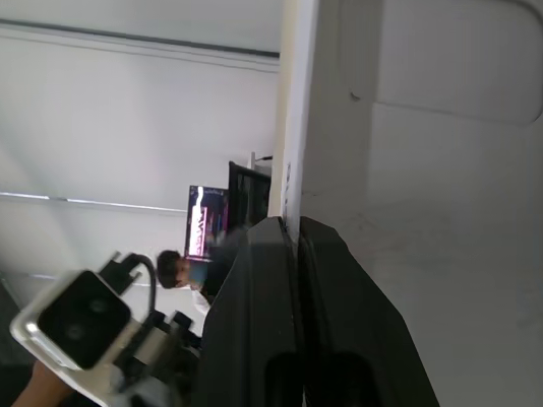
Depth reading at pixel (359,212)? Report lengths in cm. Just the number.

12.8

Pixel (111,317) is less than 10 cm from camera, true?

no

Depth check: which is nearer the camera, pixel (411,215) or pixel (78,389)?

pixel (411,215)

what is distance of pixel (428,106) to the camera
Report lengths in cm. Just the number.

13.9

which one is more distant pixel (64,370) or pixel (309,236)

pixel (64,370)

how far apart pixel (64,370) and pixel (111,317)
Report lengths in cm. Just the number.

3.4

